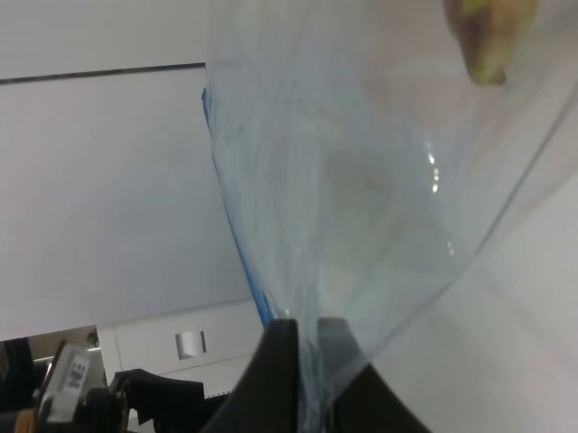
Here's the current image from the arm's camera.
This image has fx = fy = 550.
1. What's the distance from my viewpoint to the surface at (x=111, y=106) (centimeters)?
53.8 cm.
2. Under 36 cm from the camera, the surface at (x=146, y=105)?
Nope.
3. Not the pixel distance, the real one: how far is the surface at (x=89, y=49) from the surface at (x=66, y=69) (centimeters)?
3.0 cm.
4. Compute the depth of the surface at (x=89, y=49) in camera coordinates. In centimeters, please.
50.6 cm.
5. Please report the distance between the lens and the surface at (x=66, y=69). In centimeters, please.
51.2 cm.
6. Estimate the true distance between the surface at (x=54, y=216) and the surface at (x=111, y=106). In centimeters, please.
13.2 cm.
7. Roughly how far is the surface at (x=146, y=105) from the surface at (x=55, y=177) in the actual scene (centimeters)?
11.8 cm.
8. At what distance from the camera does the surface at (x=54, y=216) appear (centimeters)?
57.4 cm.
